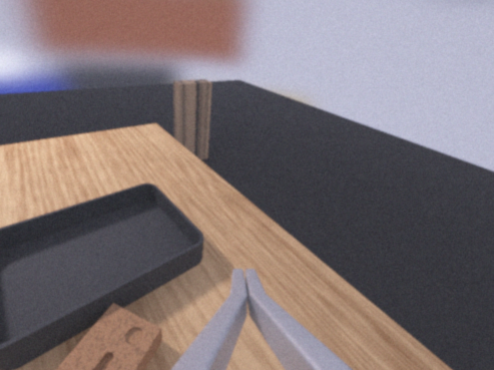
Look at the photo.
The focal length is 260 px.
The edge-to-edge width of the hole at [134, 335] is 23 mm.
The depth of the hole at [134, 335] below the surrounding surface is 5 mm.
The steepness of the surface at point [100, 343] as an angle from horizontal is 0 degrees.
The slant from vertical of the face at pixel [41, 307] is 90 degrees.
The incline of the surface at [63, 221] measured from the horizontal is 90 degrees.
